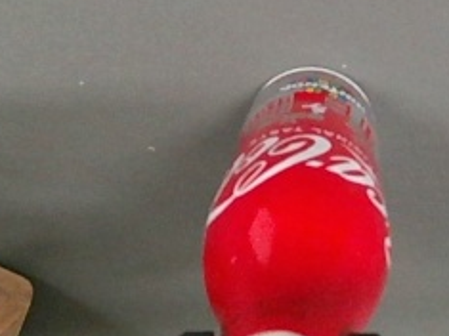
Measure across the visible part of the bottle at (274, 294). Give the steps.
True size ≈ 4.2 cm
Edge pixels: (209, 294), (381, 294)
Size in pixels = 381 − 209 = 172 px
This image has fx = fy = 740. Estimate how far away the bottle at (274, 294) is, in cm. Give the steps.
Depth = focal length × true size / size in pixels = 740 × 4.2 / 172 = 18.1 cm
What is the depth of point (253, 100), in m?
0.303
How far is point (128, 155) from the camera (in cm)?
31.0
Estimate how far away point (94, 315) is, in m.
0.335
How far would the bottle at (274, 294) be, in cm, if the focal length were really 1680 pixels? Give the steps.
Depth = focal length × true size / size in pixels = 1680 × 4.2 / 172 = 41.0 cm
